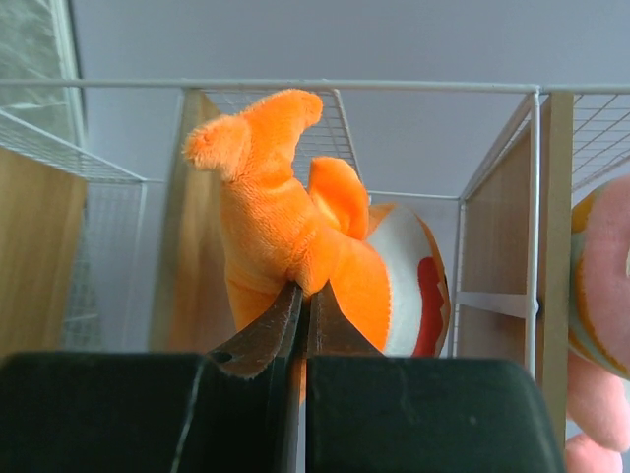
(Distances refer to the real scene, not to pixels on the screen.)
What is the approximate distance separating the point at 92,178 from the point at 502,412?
1.576ft

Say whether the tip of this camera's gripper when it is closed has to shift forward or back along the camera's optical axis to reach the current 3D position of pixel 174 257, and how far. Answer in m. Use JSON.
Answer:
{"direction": "forward", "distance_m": 0.031}

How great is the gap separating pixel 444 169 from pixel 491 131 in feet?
0.179

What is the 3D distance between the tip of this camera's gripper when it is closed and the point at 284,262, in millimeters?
27

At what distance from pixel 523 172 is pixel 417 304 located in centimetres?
7.9

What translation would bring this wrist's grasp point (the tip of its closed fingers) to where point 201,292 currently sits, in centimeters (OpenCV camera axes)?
(-5.8, 1.2, 5.3)

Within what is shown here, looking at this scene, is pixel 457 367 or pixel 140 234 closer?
pixel 457 367

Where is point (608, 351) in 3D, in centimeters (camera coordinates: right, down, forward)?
(10.9, 4.4, 14.5)

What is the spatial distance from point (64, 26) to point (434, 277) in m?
0.444

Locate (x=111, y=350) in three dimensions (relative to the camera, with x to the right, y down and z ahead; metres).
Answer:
(-0.254, 0.139, 0.462)

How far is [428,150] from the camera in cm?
38.0

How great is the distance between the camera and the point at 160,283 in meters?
0.179

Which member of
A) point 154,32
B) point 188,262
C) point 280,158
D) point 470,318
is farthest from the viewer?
point 154,32

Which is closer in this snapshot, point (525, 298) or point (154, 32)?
point (525, 298)

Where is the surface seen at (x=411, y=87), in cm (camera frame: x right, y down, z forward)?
(4.0, -6.7, 17.4)

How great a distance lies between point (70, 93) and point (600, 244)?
479mm

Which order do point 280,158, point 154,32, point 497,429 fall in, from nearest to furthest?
point 497,429 < point 280,158 < point 154,32

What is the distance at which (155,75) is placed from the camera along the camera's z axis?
40.8 centimetres

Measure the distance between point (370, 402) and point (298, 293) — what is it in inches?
3.46

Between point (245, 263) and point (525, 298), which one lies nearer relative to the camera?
point (245, 263)

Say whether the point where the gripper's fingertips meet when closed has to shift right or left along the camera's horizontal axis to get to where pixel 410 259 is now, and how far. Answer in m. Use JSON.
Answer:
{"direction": "right", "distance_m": 0.049}

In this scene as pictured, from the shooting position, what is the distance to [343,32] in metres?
0.356

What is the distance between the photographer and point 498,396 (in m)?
0.031

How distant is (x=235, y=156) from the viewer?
11.4 cm

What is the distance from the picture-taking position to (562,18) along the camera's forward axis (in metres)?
0.318

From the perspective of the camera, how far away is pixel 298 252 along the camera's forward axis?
0.406 ft

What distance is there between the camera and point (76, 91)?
1.351 feet
